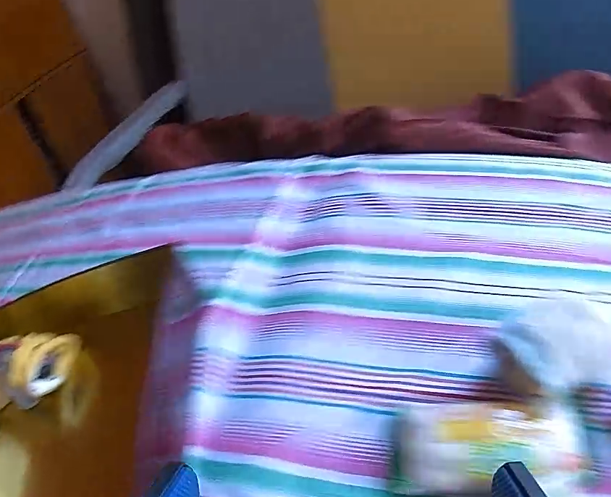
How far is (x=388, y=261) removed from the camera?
33.6 cm

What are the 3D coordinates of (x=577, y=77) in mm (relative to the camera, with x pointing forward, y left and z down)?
(506, -361, -260)

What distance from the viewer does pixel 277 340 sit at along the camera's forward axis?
0.305 meters

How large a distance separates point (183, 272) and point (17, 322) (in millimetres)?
213

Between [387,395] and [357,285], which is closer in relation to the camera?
[387,395]

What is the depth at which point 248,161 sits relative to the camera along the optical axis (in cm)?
60.5

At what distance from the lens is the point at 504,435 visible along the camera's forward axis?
19.2 centimetres

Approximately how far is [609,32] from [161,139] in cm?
86.2

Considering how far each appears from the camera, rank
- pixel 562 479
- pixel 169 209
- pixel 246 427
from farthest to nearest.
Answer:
pixel 169 209
pixel 246 427
pixel 562 479

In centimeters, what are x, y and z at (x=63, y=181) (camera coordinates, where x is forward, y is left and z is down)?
(125.1, 75.6, -24.4)

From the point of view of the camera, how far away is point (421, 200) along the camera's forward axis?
0.387 m

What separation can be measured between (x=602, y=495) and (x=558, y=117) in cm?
47.1

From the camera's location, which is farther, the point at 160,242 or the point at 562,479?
the point at 160,242

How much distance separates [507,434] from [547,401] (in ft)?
0.105

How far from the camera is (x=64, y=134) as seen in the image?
123.5 cm

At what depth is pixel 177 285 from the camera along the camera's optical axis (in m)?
0.294

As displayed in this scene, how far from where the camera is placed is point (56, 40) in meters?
1.183

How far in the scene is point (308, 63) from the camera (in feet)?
3.071

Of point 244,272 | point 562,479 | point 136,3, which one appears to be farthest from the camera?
point 136,3

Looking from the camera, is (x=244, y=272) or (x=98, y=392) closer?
(x=98, y=392)

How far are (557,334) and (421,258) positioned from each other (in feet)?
0.448

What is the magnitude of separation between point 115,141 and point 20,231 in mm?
294

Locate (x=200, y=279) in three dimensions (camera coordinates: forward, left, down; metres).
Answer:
(0.375, 0.089, 0.024)
